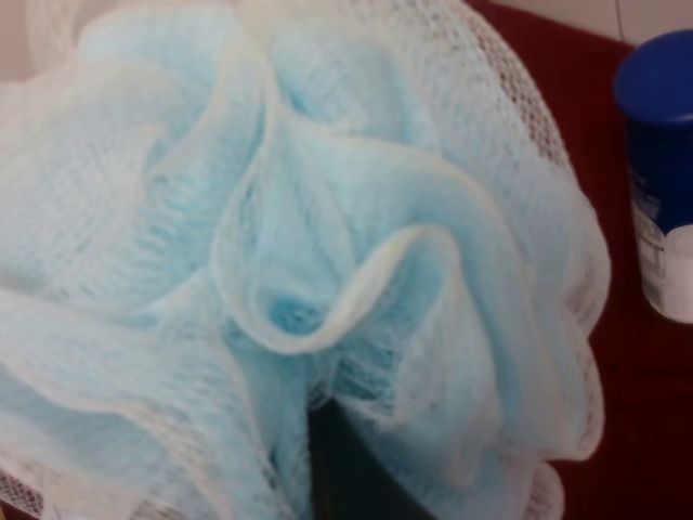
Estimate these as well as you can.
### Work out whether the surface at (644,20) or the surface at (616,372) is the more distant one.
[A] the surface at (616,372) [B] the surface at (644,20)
B

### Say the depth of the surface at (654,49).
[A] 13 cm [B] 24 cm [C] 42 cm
B

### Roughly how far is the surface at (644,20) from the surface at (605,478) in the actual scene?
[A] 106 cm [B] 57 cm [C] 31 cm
C

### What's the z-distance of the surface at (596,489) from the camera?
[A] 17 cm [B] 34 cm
B

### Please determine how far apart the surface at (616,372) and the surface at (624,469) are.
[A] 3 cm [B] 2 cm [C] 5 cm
C

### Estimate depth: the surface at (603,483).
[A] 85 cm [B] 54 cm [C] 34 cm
C

